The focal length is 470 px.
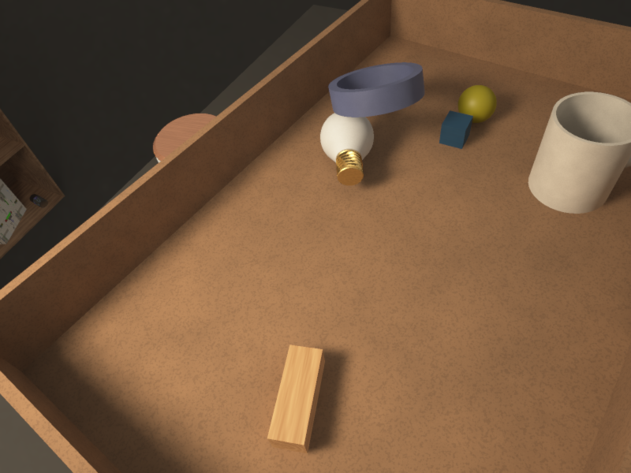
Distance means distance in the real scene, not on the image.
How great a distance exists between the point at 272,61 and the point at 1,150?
137.5cm

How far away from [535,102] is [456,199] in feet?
0.586

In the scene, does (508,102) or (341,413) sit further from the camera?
(508,102)

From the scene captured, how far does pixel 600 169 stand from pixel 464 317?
16.7 cm

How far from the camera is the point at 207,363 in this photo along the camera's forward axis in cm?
37.7

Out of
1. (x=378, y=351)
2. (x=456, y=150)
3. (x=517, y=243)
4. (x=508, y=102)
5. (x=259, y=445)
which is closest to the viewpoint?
(x=259, y=445)

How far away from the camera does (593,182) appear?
0.402m

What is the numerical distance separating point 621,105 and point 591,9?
2.368 meters

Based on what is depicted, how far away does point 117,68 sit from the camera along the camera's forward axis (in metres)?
2.368

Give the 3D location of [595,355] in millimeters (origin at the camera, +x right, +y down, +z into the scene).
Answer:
(207, 88, 350)

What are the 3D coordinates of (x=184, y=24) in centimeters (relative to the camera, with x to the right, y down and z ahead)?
(-71.7, -116.1, 258.8)

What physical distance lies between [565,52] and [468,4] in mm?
124

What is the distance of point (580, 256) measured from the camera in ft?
1.326

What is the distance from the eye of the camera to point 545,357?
35.3 centimetres

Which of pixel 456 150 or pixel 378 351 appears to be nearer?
pixel 378 351

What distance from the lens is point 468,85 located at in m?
0.567

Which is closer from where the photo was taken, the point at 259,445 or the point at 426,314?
the point at 259,445

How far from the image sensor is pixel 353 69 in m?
0.612

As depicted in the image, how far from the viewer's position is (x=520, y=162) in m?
0.480

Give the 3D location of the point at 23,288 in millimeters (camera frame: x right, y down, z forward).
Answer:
(-220, 40, 357)

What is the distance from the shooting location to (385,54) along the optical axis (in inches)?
24.69

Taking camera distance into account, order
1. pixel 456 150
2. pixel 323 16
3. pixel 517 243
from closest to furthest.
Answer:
pixel 517 243 → pixel 456 150 → pixel 323 16

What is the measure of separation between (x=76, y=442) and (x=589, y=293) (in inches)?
15.31
